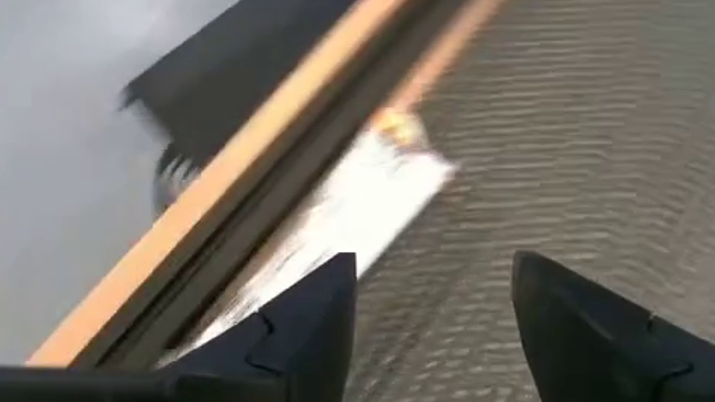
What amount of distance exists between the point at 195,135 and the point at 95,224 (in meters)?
0.511

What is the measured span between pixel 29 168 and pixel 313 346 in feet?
3.558

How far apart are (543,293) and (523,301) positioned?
0.010 metres

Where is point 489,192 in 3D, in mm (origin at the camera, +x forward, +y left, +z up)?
(200, -54, 3)

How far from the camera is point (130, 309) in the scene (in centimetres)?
17.3

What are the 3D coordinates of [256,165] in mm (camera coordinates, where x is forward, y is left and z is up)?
(186, 38, 13)

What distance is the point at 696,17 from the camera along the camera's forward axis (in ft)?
0.735

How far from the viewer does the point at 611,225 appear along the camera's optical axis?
200mm

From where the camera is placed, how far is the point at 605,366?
0.222 ft

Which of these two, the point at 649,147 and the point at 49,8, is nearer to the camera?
the point at 649,147

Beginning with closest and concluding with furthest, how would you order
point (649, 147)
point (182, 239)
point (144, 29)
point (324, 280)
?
point (324, 280) < point (182, 239) < point (649, 147) < point (144, 29)

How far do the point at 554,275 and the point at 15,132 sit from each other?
1146mm

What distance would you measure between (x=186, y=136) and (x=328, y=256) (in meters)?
0.397

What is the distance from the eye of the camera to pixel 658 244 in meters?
0.199

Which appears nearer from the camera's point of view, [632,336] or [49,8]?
[632,336]

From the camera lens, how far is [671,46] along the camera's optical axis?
0.220 metres

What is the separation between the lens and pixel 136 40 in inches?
40.84

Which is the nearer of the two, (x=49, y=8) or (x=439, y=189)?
(x=439, y=189)

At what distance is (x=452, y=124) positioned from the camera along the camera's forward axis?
0.205m

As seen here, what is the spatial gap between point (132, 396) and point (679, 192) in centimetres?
23.0

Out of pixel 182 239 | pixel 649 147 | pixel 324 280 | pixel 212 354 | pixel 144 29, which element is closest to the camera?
pixel 212 354

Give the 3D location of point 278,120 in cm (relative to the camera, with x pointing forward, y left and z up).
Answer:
(19.1, 3.0, 3.1)

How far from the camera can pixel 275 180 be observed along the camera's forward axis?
18.8 cm
